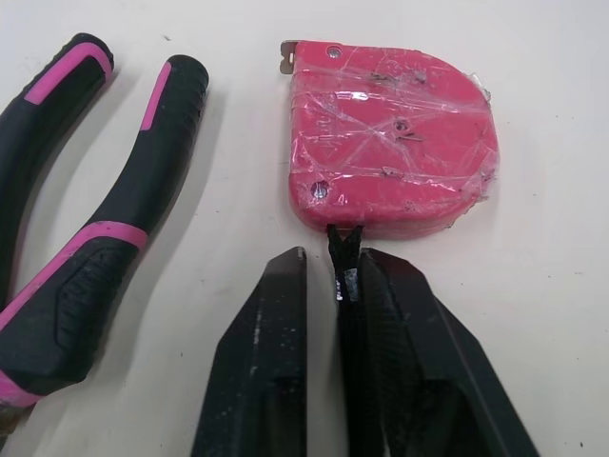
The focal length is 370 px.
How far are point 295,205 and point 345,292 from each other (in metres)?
0.03

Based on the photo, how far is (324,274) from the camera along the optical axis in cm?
10.2

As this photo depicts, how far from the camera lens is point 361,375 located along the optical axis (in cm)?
8.2

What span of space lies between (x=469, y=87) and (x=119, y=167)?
0.11 m

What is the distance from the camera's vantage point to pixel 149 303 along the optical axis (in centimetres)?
9.5

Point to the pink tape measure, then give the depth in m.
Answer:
(389, 132), 0.101 m

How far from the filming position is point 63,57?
0.11 meters

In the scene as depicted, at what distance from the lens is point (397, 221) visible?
0.10 metres

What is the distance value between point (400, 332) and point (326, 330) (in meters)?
0.03

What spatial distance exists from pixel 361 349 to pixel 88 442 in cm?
6.5

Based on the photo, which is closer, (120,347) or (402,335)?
(402,335)

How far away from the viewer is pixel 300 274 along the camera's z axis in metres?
0.09

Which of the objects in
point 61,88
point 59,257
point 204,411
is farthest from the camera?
point 61,88

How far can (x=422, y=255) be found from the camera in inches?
4.20

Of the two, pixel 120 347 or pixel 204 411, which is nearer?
pixel 204 411

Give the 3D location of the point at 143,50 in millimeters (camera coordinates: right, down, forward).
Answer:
(-59, -65, 133)

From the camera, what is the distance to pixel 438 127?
10.2 centimetres

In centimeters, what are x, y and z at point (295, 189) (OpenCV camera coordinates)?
(-0.3, -1.0, 9.6)
